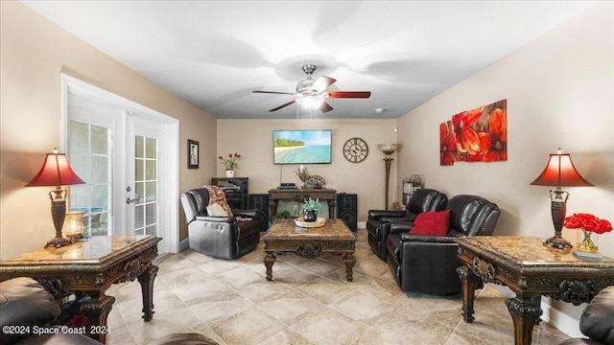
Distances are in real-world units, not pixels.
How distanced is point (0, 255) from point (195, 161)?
3.07 meters

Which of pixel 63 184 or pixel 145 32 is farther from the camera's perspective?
pixel 145 32

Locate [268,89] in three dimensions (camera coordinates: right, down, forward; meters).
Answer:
(-0.56, -1.19, 3.68)

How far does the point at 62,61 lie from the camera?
2.12m

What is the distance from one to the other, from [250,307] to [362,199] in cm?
386

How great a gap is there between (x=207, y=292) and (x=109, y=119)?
7.28 feet

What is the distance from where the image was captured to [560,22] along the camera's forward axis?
2.06 metres

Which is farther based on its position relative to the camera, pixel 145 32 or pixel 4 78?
pixel 145 32

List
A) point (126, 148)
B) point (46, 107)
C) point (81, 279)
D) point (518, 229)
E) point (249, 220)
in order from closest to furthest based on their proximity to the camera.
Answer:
point (81, 279) → point (46, 107) → point (518, 229) → point (126, 148) → point (249, 220)

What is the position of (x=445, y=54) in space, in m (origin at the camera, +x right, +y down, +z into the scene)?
(1.40, -1.20, 2.58)

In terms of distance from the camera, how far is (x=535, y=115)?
7.70 feet

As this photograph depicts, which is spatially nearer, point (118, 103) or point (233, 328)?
point (233, 328)

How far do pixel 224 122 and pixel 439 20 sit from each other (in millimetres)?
4749

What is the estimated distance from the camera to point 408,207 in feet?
14.0

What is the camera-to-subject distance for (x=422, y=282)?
2545 mm

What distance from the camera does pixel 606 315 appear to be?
1.08 metres

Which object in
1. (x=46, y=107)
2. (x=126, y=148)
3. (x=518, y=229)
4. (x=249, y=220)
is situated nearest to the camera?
(x=46, y=107)

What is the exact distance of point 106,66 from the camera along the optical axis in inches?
102

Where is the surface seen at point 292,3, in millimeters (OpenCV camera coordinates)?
(-105, -1197, 1808)

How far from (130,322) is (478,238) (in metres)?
2.99

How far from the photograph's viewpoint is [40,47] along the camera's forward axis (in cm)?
194

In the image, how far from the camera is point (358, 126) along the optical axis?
575cm

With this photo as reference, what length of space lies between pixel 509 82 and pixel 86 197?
4481 millimetres
